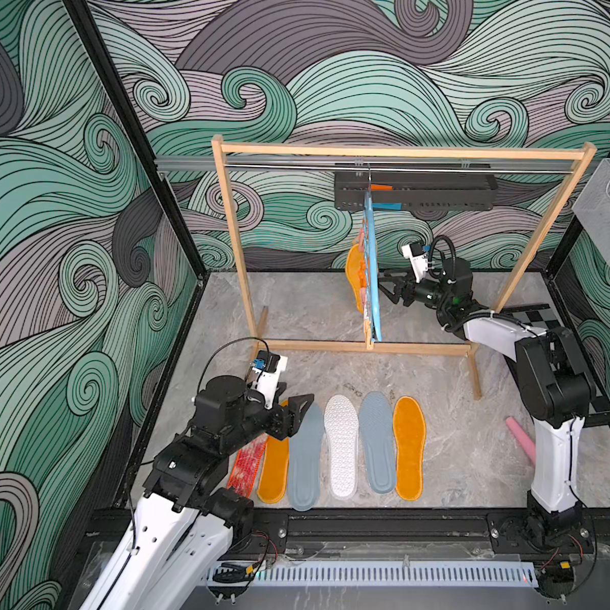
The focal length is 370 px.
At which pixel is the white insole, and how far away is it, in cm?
(341, 423), 89.7 cm
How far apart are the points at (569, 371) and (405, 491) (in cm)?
44.1
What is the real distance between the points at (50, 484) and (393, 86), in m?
1.051
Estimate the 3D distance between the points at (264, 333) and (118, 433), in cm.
41.9
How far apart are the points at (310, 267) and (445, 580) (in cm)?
92.3
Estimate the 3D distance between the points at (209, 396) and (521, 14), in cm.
91.8
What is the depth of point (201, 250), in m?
1.212
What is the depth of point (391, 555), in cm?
73.0
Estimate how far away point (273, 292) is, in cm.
118.6
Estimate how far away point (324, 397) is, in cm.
95.2
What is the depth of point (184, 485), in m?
0.478
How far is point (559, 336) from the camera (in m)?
0.577
